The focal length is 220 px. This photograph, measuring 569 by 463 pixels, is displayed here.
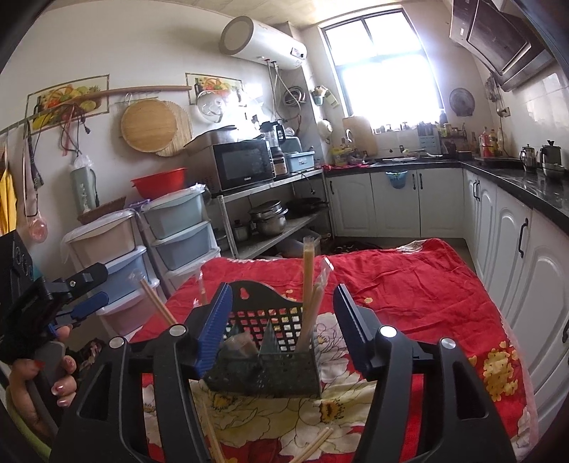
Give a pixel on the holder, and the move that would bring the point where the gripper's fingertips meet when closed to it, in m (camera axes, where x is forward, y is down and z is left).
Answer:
[263,370], offset (0.094, 0.125, 0.024)

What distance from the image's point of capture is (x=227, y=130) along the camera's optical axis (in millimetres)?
1081

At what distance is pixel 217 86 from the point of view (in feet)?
4.555

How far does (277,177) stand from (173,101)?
0.916m

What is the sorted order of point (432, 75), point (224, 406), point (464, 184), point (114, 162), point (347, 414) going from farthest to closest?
1. point (432, 75)
2. point (464, 184)
3. point (114, 162)
4. point (224, 406)
5. point (347, 414)

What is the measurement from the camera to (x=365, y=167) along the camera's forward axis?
5.464 feet

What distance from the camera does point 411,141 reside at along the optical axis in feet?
5.802

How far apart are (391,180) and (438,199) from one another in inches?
16.94

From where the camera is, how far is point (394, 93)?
173.2 centimetres

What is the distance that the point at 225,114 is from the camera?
145.9cm

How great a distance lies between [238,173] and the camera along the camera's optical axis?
1145 millimetres

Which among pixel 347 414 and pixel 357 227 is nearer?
pixel 347 414

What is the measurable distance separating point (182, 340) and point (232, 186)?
43.75 inches

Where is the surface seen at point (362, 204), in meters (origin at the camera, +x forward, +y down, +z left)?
(1.813, -0.259, -0.701)

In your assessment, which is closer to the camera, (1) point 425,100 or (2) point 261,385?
(2) point 261,385

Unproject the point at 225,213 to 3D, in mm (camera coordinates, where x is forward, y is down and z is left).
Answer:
(1062, -107, 281)

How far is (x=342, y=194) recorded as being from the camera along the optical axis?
74.43 inches

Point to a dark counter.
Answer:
[515, 185]

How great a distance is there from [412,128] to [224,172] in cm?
188.3
